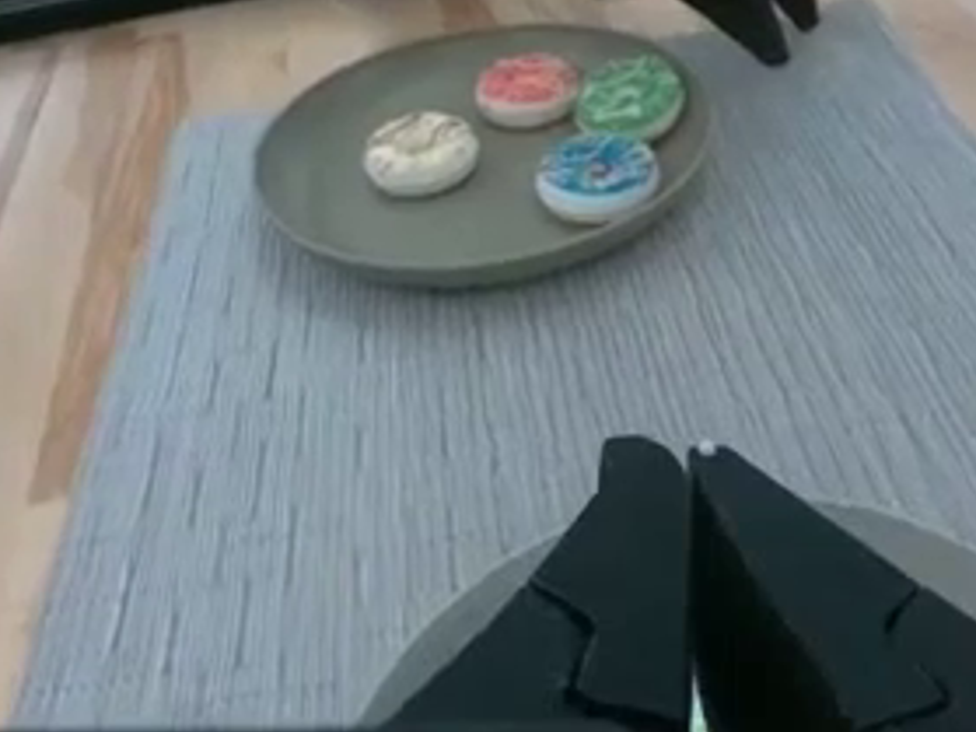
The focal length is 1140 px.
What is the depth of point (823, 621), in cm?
7.0
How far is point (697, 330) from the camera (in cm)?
40.6
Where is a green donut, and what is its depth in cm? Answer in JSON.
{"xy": [634, 92], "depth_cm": 50.2}
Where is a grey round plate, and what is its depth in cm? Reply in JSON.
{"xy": [474, 236], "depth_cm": 46.0}
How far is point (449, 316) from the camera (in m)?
0.428
